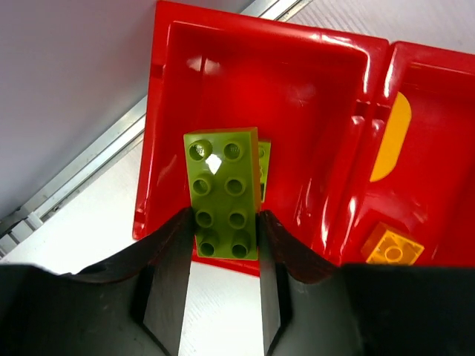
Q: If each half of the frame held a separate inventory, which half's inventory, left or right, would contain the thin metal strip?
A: left
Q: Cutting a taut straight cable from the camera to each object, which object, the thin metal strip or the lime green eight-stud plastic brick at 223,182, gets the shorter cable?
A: the lime green eight-stud plastic brick
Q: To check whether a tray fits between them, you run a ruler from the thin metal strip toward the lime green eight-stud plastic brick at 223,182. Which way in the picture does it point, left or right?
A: right
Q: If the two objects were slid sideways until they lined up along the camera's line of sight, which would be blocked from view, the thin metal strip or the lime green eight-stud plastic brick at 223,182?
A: the thin metal strip
